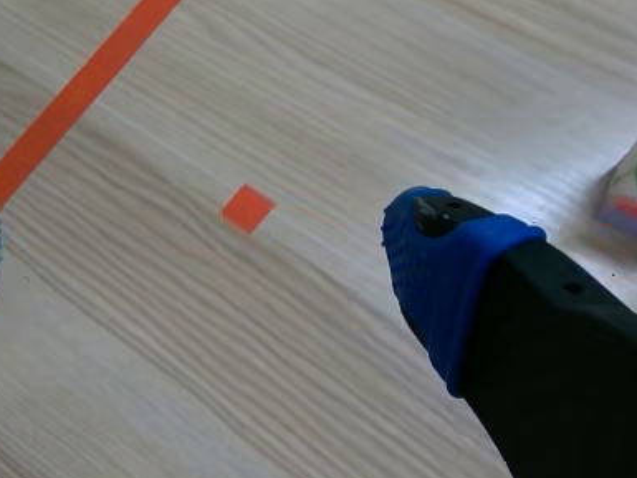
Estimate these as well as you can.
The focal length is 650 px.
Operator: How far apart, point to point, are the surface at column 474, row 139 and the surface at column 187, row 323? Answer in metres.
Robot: approx 0.165m
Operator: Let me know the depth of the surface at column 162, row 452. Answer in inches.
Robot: 11.1in from the camera.
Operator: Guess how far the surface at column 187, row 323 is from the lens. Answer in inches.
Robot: That's 11.8in.
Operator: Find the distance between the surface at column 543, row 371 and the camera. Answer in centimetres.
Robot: Estimated at 9.2cm.
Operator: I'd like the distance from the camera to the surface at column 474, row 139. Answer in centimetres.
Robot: It's about 32.5cm away.
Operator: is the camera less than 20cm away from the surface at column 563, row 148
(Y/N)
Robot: N
